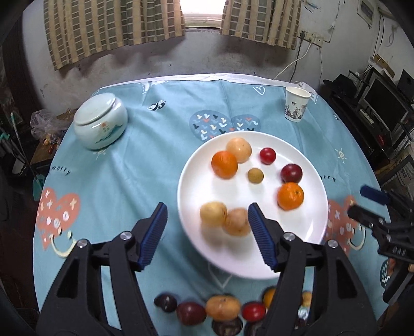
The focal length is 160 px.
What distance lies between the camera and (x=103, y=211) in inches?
8.55

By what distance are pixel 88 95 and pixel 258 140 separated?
116.6cm

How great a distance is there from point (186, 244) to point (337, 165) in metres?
0.38

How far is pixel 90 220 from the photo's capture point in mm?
204

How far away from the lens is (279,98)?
0.42 meters

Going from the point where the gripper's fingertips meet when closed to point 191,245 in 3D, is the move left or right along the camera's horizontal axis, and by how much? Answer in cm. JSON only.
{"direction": "left", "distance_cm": 2.1}

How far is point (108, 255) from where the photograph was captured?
0.198 feet

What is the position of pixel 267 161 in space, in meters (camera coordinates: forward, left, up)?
(0.272, -0.108, 0.004)

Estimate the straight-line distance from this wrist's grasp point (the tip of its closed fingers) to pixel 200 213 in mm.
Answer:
81

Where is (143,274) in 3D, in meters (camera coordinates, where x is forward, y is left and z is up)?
(0.172, 0.090, -0.157)

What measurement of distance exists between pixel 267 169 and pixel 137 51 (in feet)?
3.12

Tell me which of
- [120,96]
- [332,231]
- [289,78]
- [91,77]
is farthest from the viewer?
[289,78]

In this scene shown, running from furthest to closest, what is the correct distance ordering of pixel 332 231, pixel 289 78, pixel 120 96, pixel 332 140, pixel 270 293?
pixel 289 78
pixel 120 96
pixel 332 140
pixel 332 231
pixel 270 293

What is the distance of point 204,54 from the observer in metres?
0.79

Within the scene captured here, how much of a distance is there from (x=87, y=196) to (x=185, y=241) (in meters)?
0.20

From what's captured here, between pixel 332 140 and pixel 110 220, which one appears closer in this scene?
pixel 110 220

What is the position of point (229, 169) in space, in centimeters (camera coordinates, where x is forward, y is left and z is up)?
(24.5, -3.5, -0.9)

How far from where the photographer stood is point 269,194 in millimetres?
252

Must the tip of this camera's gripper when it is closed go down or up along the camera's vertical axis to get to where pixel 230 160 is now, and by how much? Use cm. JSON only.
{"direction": "up", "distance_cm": 4.0}

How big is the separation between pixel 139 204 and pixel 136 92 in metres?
0.36

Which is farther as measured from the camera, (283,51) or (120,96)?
(283,51)

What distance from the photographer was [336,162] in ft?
0.97

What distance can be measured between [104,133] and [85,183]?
10.6cm

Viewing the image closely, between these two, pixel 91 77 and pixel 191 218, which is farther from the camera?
pixel 91 77

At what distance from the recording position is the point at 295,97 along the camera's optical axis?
1.064 feet

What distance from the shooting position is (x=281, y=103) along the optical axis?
1.363ft

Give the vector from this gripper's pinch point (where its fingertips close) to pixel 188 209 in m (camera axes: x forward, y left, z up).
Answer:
(0.085, 0.025, -0.029)
